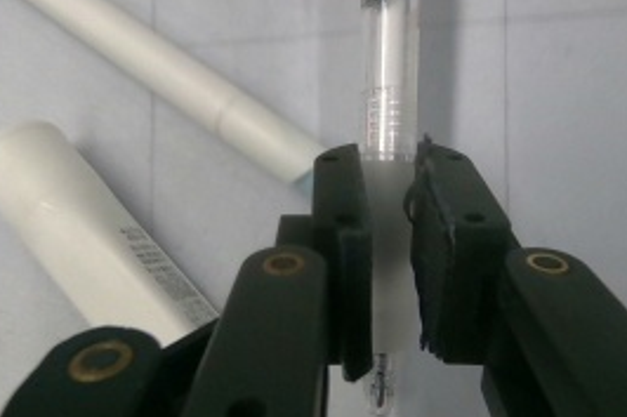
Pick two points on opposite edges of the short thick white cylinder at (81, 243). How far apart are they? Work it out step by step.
True span ≈ 2.3 cm
Edge pixels: (48, 272), (123, 207)
Span in the image = √((123 − 48)² + (272 − 207)²) = 99 px
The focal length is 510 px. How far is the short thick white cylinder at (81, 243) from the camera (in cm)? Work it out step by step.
Depth = focal length × true span ÷ span in the image = 510 × 2.3 ÷ 99 = 11.8 cm
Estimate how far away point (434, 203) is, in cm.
9.0
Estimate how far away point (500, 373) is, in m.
0.083
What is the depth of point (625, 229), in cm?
11.6
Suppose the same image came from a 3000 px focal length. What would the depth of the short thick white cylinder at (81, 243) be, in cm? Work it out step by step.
Depth = focal length × true span ÷ span in the image = 3000 × 2.3 ÷ 99 = 69.7 cm
